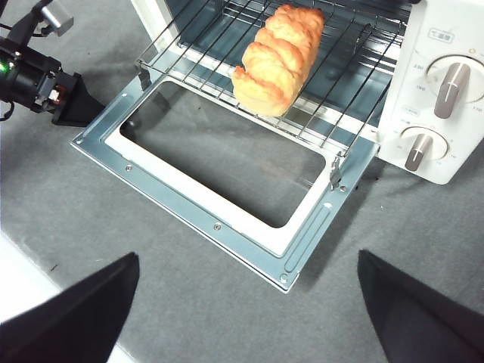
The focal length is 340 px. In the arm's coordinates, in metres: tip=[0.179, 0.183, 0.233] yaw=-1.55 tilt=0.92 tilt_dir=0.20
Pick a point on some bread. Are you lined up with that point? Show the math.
Bread: at (277, 60)
Where the gripper would land if it went straight down: (300, 331)
Error right in the picture: about 0.006 m (measured parallel to the ground, though from here the point appears left of the landing spot)
Error up in the picture: about 0.195 m
Picture right, in the arm's axes = (cos(yaw), sin(yaw)) = (cos(-1.55), sin(-1.55)) = (0.021, -1.000)
Picture up, in the arm's axes = (-sin(yaw), cos(yaw)) = (1.000, 0.021)
Move = error right * picture right + error up * picture up = 0.006 * (0.021, -1.000) + 0.195 * (1.000, 0.021) = (0.195, -0.002) m
Goal = tip + move = (0.179, 0.183) + (0.195, -0.002) = (0.374, 0.181) m
Distance to move = sqrt(0.195^2 + (-0.002)^2) = 0.195 m
Lined up (within 0.02 m)? 0.195 >= 0.02, so no
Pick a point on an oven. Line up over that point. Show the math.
Oven: at (392, 91)
Where the gripper would land if it went straight down: (300, 331)
Error right in the picture: about 0.089 m
Error up in the picture: about 0.150 m
Picture right, in the arm's axes = (cos(yaw), sin(yaw)) = (cos(-1.55), sin(-1.55)) = (0.021, -1.000)
Picture up, in the arm's axes = (-sin(yaw), cos(yaw)) = (1.000, 0.021)
Move = error right * picture right + error up * picture up = 0.089 * (0.021, -1.000) + 0.150 * (1.000, 0.021) = (0.152, -0.086) m
Goal = tip + move = (0.179, 0.183) + (0.152, -0.086) = (0.331, 0.097) m
Distance to move = sqrt(0.152^2 + (-0.086)^2) = 0.175 m
Lined up before moving (within 0.02 m)? 0.175 >= 0.02, so no
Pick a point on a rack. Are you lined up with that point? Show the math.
Rack: at (206, 37)
Where the gripper would land if it went straight down: (300, 331)
Error right in the picture: about -0.089 m
Error up in the picture: about 0.336 m
Picture right, in the arm's axes = (cos(yaw), sin(yaw)) = (cos(-1.55), sin(-1.55)) = (0.021, -1.000)
Picture up, in the arm's axes = (-sin(yaw), cos(yaw)) = (1.000, 0.021)
Move = error right * picture right + error up * picture up = -0.089 * (0.021, -1.000) + 0.336 * (1.000, 0.021) = (0.334, 0.096) m
Goal = tip + move = (0.179, 0.183) + (0.334, 0.096) = (0.513, 0.279) m
Distance to move = sqrt(0.334^2 + 0.096^2) = 0.348 m
Lined up (within 0.02 m)? 0.348 >= 0.02, so no
